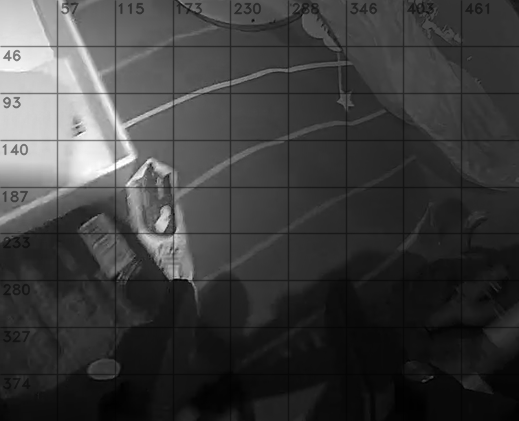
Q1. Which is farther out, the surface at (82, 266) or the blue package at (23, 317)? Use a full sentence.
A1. Of the surface at (82, 266) and the blue package at (23, 317), the one farther from the camera is the surface at (82, 266).

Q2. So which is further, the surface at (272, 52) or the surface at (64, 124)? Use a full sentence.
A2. Between the surface at (272, 52) and the surface at (64, 124), the object deeper in the scene is the surface at (272, 52).

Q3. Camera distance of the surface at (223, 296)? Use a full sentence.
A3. The camera is separated from the surface at (223, 296) by 18.7 centimetres.

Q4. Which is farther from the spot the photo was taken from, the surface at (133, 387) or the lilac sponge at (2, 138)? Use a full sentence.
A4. For the surface at (133, 387) versus the lilac sponge at (2, 138), the deeper object is the lilac sponge at (2, 138).

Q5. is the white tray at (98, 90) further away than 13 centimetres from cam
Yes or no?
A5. Yes.

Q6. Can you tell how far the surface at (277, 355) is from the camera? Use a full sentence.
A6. The distance from the camera to the surface at (277, 355) is 18.3 centimetres.

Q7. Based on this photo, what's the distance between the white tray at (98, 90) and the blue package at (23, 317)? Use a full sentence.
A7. The direct distance between the white tray at (98, 90) and the blue package at (23, 317) works out to 9.8 centimetres.

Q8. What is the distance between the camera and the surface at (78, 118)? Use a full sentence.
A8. The scene depth at the surface at (78, 118) is 17.3 centimetres.

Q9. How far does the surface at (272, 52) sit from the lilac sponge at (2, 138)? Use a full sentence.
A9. The surface at (272, 52) lies at a distance from the lilac sponge at (2, 138) of about 16.6 centimetres.

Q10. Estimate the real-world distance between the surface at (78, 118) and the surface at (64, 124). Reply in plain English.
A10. Straight-line distance, the surface at (78, 118) to the surface at (64, 124): 1.3 centimetres.

